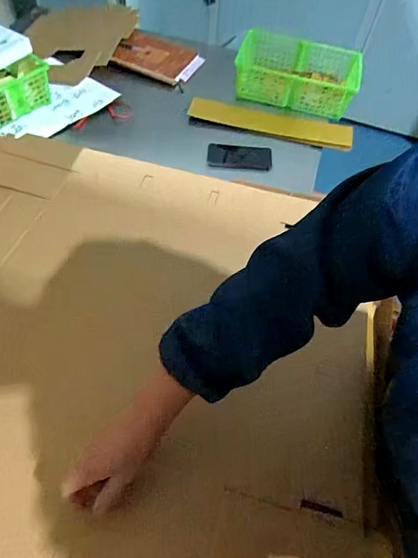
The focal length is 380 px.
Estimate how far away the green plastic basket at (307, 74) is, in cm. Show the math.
Endpoints: (234, 61), (359, 89)
Real size ≈ 37.5 cm
Size in pixels = √((359 - 234)² + (89 - 61)²) = 128 px
Depth = focal length × real size / size in pixels = 380 × 37.5 / 128 = 111.3 cm
